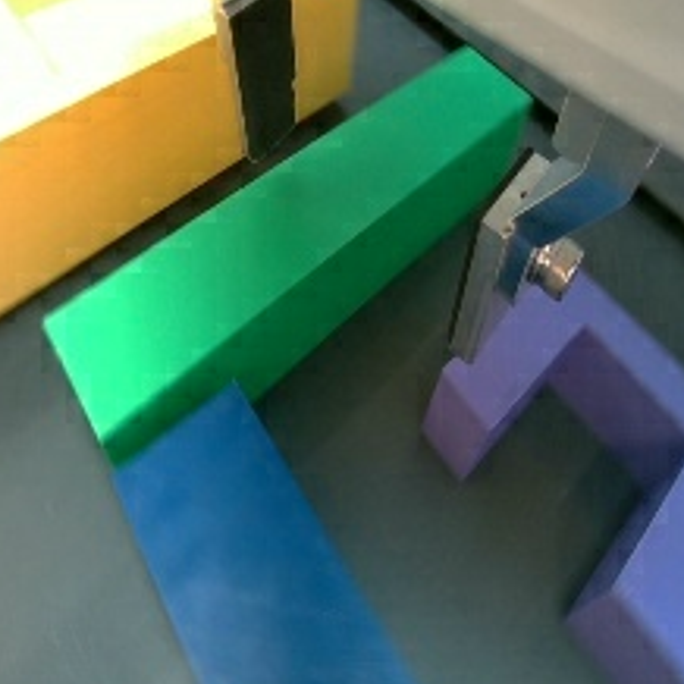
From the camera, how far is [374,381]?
0.185m

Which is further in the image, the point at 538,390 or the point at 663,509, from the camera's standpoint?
the point at 538,390

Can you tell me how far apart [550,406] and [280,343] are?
10.4cm

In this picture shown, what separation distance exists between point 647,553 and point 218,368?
0.127 meters

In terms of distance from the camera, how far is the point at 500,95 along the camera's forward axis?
0.212 m

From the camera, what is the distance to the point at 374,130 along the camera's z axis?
19.2 cm

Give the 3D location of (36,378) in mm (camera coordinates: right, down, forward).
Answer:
(-108, 10, 170)

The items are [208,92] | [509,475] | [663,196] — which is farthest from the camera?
[663,196]

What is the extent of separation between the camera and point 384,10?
304 mm

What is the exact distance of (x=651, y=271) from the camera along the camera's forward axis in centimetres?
22.7

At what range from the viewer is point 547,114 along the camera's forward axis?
0.272 m

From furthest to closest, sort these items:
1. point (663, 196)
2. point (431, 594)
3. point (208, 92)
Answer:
point (663, 196) > point (208, 92) > point (431, 594)

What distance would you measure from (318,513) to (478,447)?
0.054m

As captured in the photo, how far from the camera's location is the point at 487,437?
0.151 metres

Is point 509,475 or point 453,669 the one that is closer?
point 453,669

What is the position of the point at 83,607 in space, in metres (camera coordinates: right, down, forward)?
(-0.075, 0.058, 0.141)

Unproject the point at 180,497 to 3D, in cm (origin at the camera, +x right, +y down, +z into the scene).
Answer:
(-4.0, 2.9, 12.0)

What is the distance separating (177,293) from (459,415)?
3.63 inches

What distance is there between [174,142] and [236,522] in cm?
12.7

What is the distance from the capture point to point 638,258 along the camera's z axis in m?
0.229

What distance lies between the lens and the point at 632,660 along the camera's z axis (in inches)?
5.31

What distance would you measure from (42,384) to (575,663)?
18.7cm

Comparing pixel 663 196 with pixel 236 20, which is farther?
pixel 663 196
